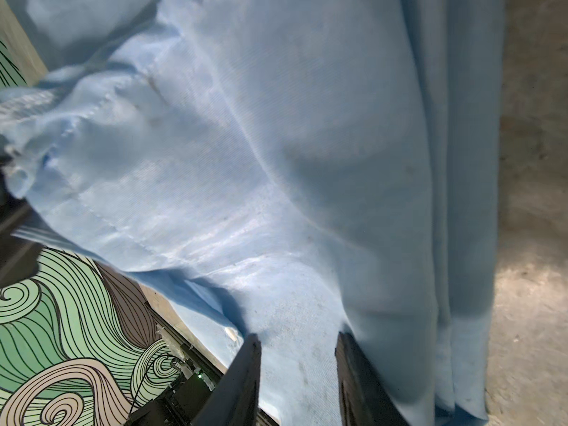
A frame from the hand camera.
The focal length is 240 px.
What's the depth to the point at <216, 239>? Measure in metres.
0.094 metres.

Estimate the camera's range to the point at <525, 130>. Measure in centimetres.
6.0 centimetres.

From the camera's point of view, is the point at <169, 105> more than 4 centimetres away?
Yes.

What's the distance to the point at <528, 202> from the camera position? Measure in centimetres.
6.6 centimetres.

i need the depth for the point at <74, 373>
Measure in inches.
23.8 inches.

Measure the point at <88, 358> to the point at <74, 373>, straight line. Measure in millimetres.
35 millimetres.

